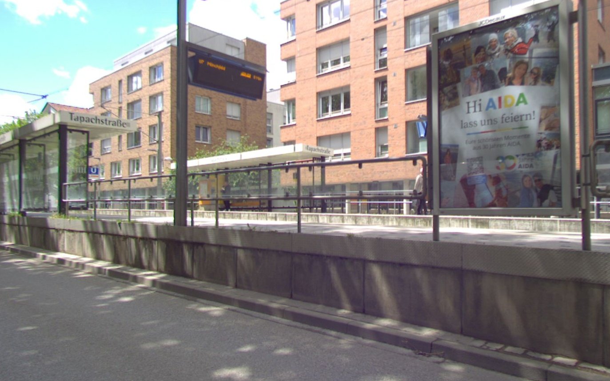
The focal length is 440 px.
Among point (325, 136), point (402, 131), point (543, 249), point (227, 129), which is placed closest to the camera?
point (543, 249)

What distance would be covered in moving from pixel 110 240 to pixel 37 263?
275cm

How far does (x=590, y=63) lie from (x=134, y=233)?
26.5 ft

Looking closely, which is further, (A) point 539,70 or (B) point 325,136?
(B) point 325,136

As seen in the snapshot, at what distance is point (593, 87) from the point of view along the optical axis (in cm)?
360

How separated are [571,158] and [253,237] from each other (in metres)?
4.16

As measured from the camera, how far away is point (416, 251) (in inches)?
178

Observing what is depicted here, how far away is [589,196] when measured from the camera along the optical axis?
3.59 meters

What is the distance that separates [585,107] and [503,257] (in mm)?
1435

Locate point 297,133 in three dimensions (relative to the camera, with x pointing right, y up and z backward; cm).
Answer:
(-48, 364, -2915)

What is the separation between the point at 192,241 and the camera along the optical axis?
7.49 meters

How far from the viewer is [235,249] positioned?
6.70 m

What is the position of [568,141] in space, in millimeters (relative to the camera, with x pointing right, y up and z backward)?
(2262, 411, -3667)

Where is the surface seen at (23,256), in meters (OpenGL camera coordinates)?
(-7.58, -1.75, -12.52)

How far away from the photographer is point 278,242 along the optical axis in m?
5.98

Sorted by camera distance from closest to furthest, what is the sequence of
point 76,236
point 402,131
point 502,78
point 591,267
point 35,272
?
point 591,267 → point 502,78 → point 35,272 → point 76,236 → point 402,131

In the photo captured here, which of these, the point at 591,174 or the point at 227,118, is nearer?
the point at 591,174

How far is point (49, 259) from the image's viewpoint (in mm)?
11305

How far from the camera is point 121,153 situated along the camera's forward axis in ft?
155

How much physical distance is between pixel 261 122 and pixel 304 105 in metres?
19.6

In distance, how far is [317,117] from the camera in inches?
1103

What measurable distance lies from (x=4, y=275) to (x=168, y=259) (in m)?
4.13

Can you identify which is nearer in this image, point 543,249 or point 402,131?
point 543,249
